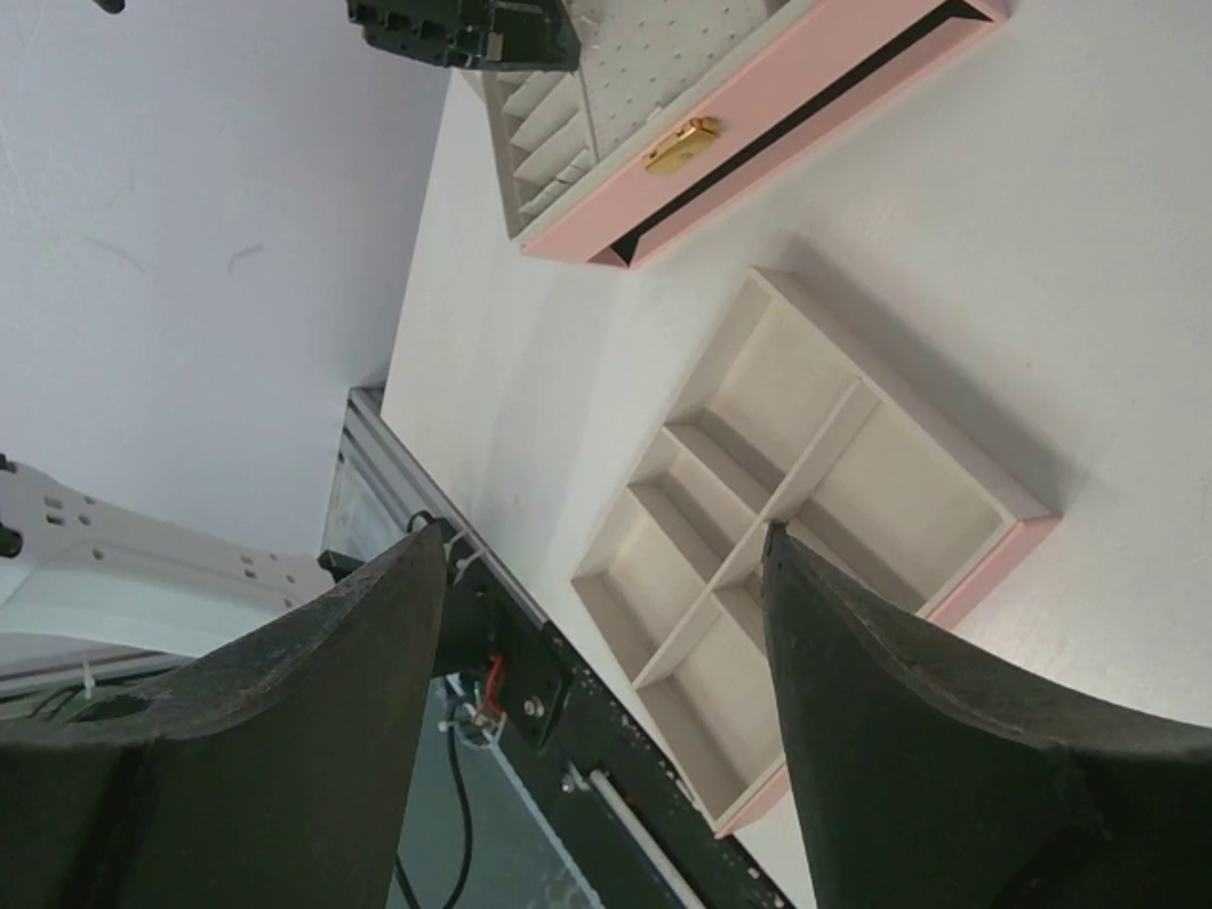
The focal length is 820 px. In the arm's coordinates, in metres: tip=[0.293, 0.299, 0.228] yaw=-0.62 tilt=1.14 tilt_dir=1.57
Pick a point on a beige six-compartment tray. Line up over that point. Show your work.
Beige six-compartment tray: at (800, 440)
Going straight down, the gripper lands at: (1092, 483)
Gap right in the image ≈ -0.124 m
Gap up in the image ≈ 0.011 m
Image right, in the arm's axes = (cos(yaw), sin(yaw)) = (cos(-0.62), sin(-0.62)) = (0.814, -0.581)
Image up, in the arm's axes = (-sin(yaw), cos(yaw)) = (0.581, 0.814)
Move = gap right × image right + gap up × image up = -0.124 × (0.814, -0.581) + 0.011 × (0.581, 0.814) = (-0.095, 0.081) m
New position = tip + move = (0.293, 0.299) + (-0.095, 0.081) = (0.198, 0.380) m
Length of the move = √((-0.095)² + 0.081²) = 0.125 m
Lined up before the move (within 0.02 m)? 0.125 ≥ 0.02, so no
